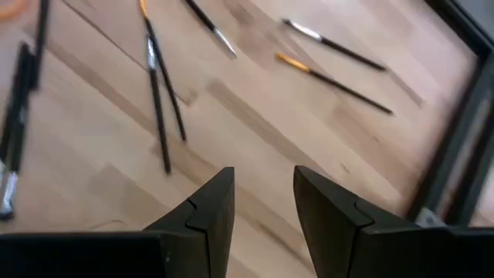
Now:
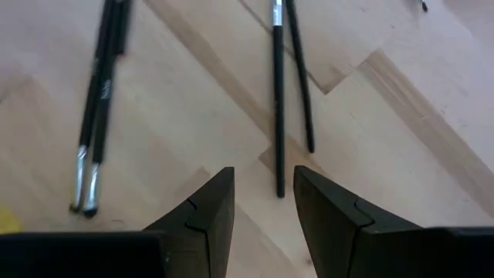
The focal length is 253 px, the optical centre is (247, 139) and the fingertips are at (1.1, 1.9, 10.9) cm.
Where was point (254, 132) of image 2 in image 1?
[143, 133]
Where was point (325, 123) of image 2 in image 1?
[192, 123]
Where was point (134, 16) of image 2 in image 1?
[44, 63]
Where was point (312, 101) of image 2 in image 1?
[180, 110]
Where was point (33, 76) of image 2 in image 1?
out of view
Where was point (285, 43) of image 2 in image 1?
[158, 77]
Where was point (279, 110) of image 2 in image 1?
[159, 117]
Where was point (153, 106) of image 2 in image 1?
[64, 124]
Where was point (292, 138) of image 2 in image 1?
[171, 134]
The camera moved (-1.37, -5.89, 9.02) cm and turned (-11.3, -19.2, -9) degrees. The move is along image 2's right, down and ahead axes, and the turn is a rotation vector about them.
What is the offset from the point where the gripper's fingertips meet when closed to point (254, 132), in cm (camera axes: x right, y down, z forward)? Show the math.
Match in image 1: (143, 133)
Lens distortion: small
Without the rotation = (143, 133) rotated by (11.3, 19.2, 9) degrees = (237, 75)
Disparity in y = 75 - 132 = -57 px
Pixels from centre = 75 - 139 = -64 px
Depth = (focal length × move down - pixels from centre × move ahead) / disparity = (253 × (-5.89) - (-64) × 9.02) / (-57) = (-1490.17 - (-577.28)) / (-57) = -912.89 / (-57) = 16.0 cm
Right of the camera = (x - centre x) × depth / focal length = (254 - 247) × 16.0 / 253 = 0.4 cm
Down from the camera = (y - centre y) × depth / focal length = (132 - 139) × 16.0 / 253 = -0.4 cm
Offset = (right, down, depth) - fingertips = (0.4, -0.4, 16.0) - (1.1, 1.9, 10.9) = (-0.7, -2.3, 5.1) cm
Would the fingertips close on that exact spot? no
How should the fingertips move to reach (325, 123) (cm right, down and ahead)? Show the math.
Match in image 1: (192, 123)
Lens distortion: small
Without the rotation = (192, 123) rotated by (11.3, 19.2, 9) degrees = (285, 70)
Disparity in y = 70 - 123 = -53 px
Pixels from centre = 70 - 139 = -69 px
Depth = (focal length × move down - pixels from centre × move ahead) / disparity = (253 × (-5.89) - (-69) × 9.02) / (-53) = (-1490.17 - (-622.38)) / (-53) = -867.79 / (-53) = 16.4 cm
Right of the camera = (x - centre x) × depth / focal length = (325 - 247) × 16.4 / 253 = 5.1 cm
Down from the camera = (y - centre y) × depth / focal length = (123 - 139) × 16.4 / 253 = -1.0 cm
Offset = (right, down, depth) - fingertips = (5.1, -1.0, 16.4) - (1.1, 1.9, 10.9) = (4.0, -2.9, 5.5) cm
Would the fingertips close on that exact spot? no
